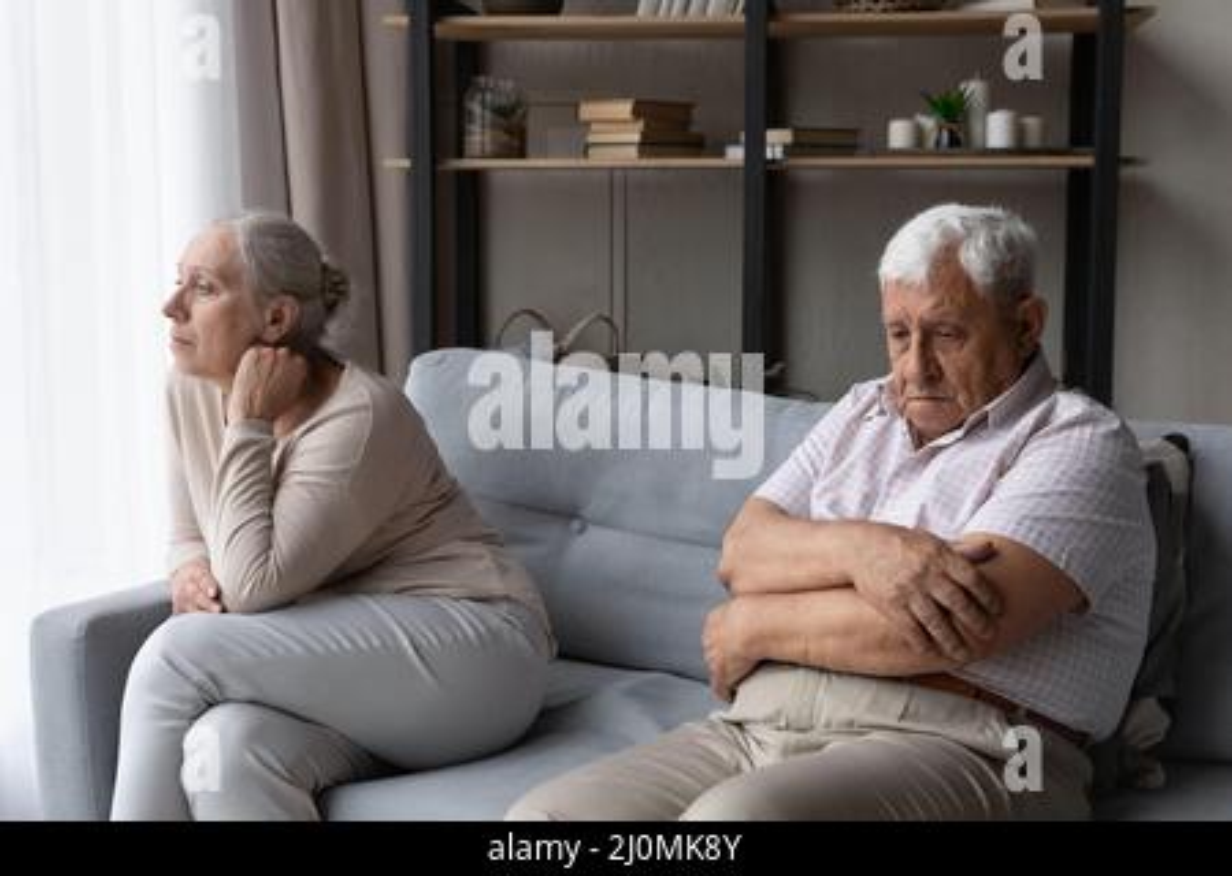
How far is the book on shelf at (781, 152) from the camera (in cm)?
366.6
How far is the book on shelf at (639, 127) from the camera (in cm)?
372.3
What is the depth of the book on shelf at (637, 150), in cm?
373.0
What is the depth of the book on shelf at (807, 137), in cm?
365.8
